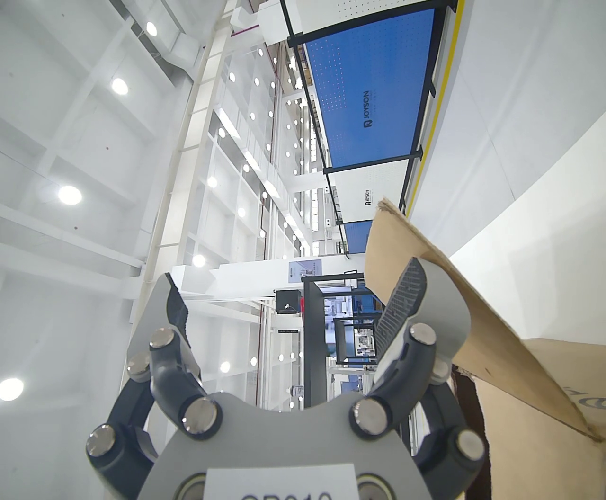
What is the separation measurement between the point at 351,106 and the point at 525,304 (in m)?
2.404

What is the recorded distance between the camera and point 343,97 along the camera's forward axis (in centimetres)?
215.1

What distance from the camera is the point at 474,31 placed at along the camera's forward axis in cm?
130.1

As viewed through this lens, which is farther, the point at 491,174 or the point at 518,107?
the point at 491,174

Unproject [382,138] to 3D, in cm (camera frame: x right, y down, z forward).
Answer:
(96.9, -124.2, 263.0)

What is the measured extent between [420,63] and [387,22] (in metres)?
0.473

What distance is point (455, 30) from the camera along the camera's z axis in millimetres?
1523

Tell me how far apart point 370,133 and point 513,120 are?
1557 millimetres

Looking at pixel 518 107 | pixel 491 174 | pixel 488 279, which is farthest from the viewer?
pixel 491 174

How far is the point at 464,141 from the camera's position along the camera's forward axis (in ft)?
5.706

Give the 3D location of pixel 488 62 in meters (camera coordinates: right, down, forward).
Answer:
(1.128, -1.101, 1.250)

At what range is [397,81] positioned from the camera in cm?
201.7

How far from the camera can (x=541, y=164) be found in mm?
1000

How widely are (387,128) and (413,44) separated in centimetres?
82.7

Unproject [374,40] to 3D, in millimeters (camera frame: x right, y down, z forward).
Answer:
(587, -1611, 1703)

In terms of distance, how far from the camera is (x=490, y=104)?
1.322m

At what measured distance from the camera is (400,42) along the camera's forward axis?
1.716 metres

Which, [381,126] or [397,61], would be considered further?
[381,126]

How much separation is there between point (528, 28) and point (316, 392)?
1823 mm

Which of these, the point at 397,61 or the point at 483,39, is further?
the point at 397,61

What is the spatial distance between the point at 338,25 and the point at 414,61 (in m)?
0.736

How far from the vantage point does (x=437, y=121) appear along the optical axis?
7.102 feet

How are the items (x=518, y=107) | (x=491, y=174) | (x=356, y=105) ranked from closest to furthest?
(x=518, y=107)
(x=491, y=174)
(x=356, y=105)
